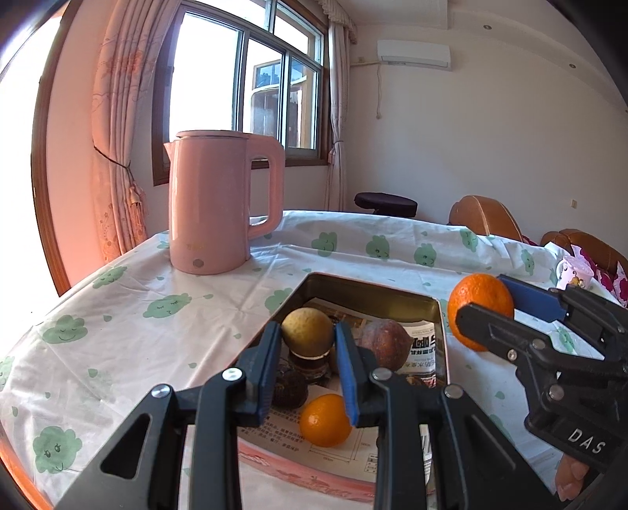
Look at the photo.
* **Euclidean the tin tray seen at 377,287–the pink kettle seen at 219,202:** 242 millimetres.
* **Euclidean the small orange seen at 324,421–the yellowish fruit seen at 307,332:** 65 millimetres.
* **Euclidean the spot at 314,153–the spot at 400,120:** 1005 millimetres.
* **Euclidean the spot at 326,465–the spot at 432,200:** 2593 millimetres.
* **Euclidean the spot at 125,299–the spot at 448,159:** 2653 millimetres.
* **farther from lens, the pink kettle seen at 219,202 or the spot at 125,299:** The pink kettle seen at 219,202.
